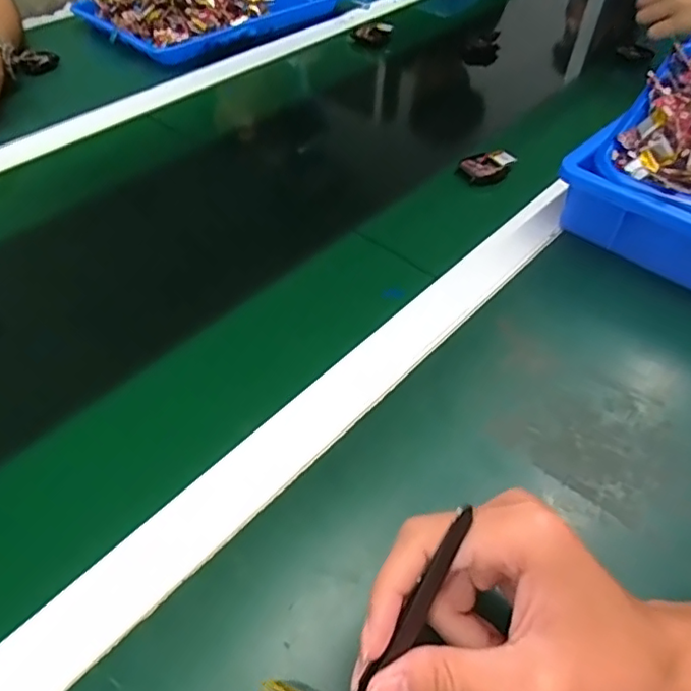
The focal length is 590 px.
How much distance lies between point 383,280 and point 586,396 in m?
0.17

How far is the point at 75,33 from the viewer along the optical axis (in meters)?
0.82

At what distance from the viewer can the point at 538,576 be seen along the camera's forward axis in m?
0.23

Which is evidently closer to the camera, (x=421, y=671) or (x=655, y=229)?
(x=421, y=671)

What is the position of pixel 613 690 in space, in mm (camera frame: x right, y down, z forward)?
(99, 127, 227)

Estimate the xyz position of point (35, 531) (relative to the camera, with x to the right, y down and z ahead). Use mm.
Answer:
(-194, 116, 364)

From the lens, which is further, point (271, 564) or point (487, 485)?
point (487, 485)

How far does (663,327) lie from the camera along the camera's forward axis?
18.35 inches

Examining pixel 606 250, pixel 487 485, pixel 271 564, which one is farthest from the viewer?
pixel 606 250

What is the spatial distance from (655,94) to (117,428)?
0.51 metres

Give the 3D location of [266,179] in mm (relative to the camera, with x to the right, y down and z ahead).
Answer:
(-178, -372, 1310)

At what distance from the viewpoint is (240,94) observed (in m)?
1.37

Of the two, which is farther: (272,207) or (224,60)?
(272,207)

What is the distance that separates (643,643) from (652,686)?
15mm

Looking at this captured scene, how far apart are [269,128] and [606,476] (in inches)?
43.33

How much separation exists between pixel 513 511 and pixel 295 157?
121.6 centimetres

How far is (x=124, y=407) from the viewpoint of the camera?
415 mm

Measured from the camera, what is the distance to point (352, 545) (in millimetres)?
327

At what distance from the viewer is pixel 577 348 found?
437mm

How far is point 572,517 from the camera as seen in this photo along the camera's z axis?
0.35 meters

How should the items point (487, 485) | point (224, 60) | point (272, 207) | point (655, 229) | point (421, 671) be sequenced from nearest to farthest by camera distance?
point (421, 671) < point (487, 485) < point (655, 229) < point (224, 60) < point (272, 207)

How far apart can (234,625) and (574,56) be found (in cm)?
182.4

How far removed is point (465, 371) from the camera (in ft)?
1.33
